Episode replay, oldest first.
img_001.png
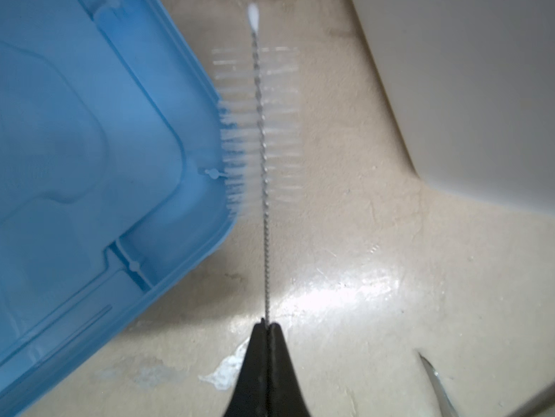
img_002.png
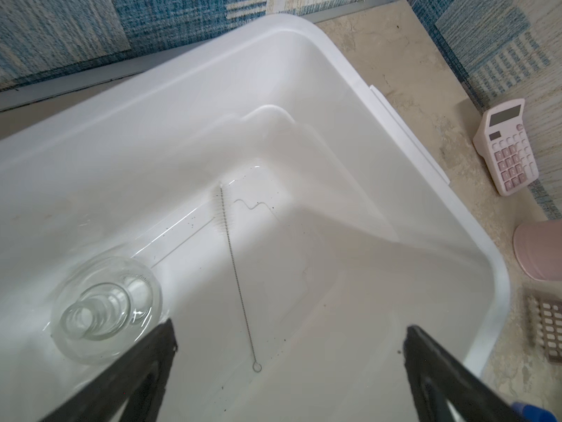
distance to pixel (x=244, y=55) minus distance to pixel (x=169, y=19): -159 millimeters
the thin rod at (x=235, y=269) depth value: 275 millimeters
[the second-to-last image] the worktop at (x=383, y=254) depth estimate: 129 millimeters
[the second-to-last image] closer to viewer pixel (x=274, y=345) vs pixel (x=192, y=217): pixel (x=274, y=345)
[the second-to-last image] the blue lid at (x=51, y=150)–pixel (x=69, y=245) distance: 36 millimeters
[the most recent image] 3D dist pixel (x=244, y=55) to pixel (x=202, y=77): 33 millimeters
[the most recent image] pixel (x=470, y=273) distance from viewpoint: 160 millimeters
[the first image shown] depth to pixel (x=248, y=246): 115 millimeters
